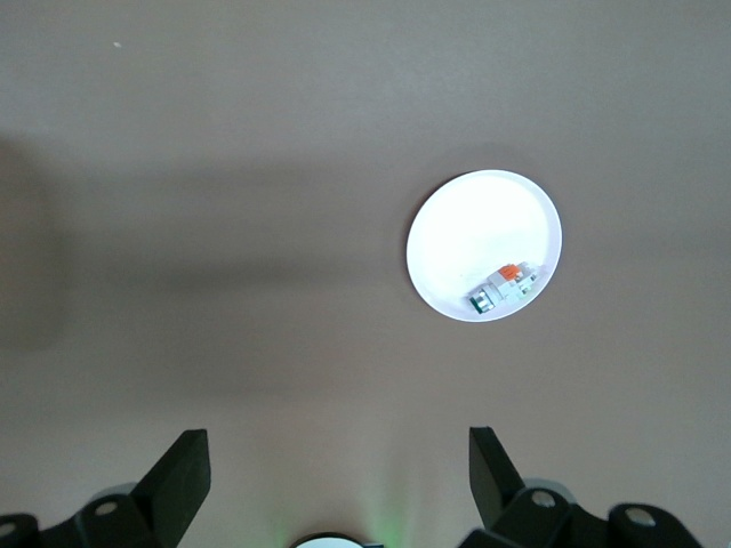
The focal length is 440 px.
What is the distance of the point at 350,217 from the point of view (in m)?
0.513

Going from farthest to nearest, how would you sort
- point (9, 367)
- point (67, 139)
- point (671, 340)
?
point (671, 340), point (9, 367), point (67, 139)

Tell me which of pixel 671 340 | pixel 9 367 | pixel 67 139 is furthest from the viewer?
pixel 671 340

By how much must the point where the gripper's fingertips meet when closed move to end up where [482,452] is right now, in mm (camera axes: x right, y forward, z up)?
(44, -35, 8)

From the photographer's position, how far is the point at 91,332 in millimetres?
538

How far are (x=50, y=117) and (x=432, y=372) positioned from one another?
1.729ft

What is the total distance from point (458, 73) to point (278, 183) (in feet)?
0.750

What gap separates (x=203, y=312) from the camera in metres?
0.539

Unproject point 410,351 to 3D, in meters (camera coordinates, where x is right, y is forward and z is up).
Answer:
(0.055, 0.575, -0.098)

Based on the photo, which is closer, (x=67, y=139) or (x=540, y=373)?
(x=67, y=139)

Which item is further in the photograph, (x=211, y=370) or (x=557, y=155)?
(x=211, y=370)

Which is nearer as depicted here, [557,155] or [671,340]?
[557,155]

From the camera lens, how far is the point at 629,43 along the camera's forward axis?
47.1cm

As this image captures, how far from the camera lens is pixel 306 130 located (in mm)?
479

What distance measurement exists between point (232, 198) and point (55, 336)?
284 millimetres

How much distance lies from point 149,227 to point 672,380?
0.718 m

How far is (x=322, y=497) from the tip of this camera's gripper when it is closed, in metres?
0.552

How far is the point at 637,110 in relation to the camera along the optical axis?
1.619 feet

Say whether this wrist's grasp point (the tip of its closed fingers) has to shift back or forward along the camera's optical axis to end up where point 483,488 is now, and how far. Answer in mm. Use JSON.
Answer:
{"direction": "back", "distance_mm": 35}

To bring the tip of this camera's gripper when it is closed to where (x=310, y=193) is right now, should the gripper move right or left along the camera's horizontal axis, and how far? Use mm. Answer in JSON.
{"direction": "left", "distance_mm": 55}

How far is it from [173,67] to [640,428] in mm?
767

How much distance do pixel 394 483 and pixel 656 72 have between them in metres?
0.620

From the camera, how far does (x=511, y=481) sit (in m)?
0.113

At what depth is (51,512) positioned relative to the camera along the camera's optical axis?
0.622 m

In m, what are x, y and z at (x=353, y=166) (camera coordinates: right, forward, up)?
(-0.017, 0.495, 0.123)

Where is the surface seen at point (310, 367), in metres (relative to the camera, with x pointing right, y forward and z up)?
(-0.075, 0.573, -0.118)

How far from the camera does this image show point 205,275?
1.719ft
